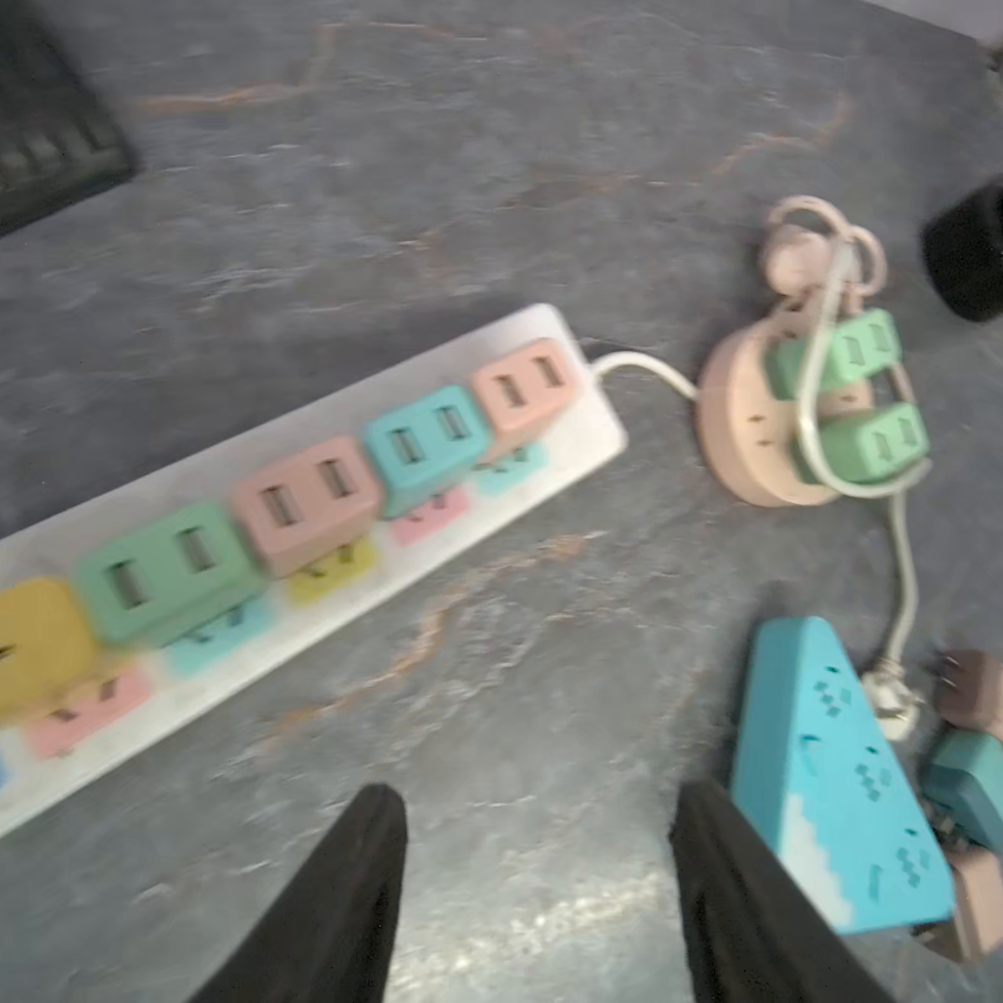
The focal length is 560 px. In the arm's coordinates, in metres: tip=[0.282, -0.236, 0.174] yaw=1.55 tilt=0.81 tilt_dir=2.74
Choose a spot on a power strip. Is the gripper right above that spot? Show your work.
Power strip: at (30, 757)
Spot straight below the gripper: (394, 724)
Offset right in the picture: about -0.114 m
Offset up in the picture: about -0.002 m
Picture right, in the arm's axes = (cos(yaw), sin(yaw)) = (cos(1.55), sin(1.55)) = (0.021, 1.000)
Picture up, in the arm's axes = (-sin(yaw), cos(yaw)) = (-1.000, 0.021)
Move = offset right * picture right + offset up * picture up = -0.114 * (0.021, 1.000) + (-0.002) * (-1.000, 0.021) = (0.000, -0.114) m
Target = tip + move = (0.282, -0.236) + (0.000, -0.114) = (0.282, -0.350) m
Length of the move = sqrt(0.000^2 + (-0.114)^2) = 0.114 m
Lined up (within 0.02 m)? 0.114 >= 0.02, so no
